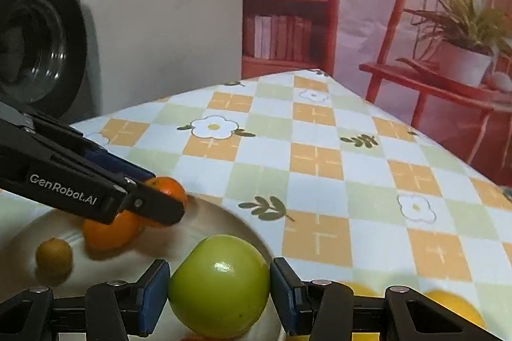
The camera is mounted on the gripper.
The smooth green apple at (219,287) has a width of 3.7 centimeters.
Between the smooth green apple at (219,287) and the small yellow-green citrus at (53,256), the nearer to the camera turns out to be the smooth green apple.
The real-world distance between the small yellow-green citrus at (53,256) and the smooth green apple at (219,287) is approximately 15.2 centimeters.
